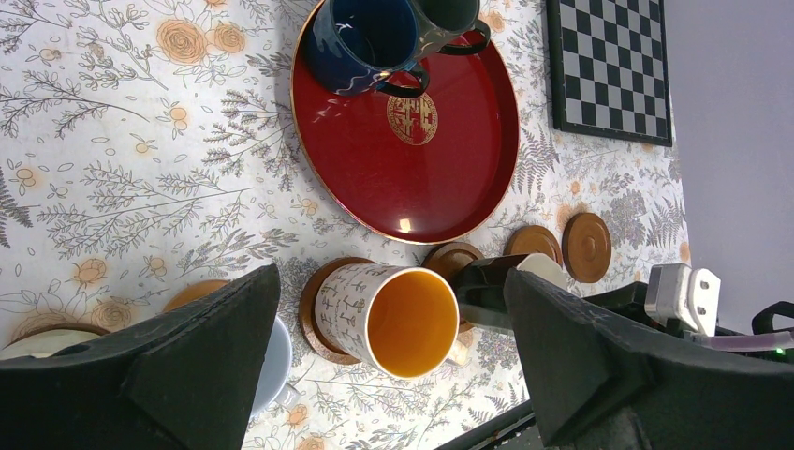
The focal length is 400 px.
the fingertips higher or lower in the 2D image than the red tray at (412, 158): lower
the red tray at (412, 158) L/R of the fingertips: right
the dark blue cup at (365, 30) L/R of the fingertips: left
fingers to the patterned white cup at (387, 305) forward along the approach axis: 11.9 centimeters
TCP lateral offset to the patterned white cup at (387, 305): left 1.0 centimeters
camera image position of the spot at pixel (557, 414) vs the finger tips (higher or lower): lower
